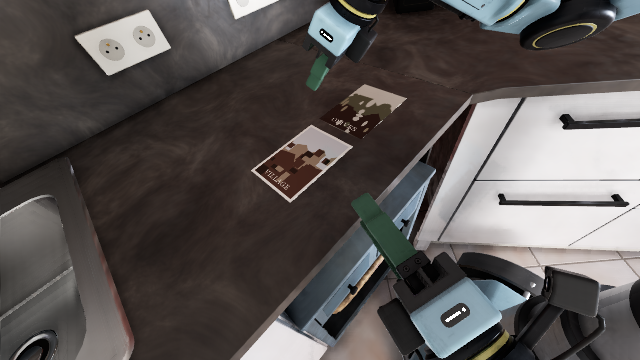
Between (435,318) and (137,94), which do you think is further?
(137,94)

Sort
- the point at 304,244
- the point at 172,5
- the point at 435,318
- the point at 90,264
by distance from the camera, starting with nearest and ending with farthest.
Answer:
1. the point at 435,318
2. the point at 304,244
3. the point at 90,264
4. the point at 172,5

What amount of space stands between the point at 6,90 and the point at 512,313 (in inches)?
41.52

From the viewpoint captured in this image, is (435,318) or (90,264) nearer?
(435,318)

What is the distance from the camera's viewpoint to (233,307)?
0.883 feet

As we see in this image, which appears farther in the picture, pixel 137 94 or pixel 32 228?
pixel 137 94

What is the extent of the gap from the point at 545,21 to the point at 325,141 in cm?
34.6

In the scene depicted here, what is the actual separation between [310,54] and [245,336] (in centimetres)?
66.2

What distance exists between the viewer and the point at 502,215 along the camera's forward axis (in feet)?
2.682

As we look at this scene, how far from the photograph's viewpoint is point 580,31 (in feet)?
1.040

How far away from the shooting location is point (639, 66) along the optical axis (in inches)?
16.88

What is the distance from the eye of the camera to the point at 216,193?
382mm

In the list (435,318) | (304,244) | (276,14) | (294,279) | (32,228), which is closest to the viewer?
(435,318)

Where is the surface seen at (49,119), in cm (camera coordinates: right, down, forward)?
(-56.4, -12.6, 48.5)

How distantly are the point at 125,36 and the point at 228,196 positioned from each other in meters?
0.447

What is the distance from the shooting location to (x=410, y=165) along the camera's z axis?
0.373 m

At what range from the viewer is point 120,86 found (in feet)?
1.772

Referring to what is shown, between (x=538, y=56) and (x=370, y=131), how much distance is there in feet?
1.367

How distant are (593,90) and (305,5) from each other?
2.535 ft

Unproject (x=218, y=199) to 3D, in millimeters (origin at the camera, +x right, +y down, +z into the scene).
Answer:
(-163, 31, 373)

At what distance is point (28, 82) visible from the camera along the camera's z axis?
443 millimetres

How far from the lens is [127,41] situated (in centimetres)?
50.5

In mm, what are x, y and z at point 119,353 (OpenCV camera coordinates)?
(-218, 188, 253)
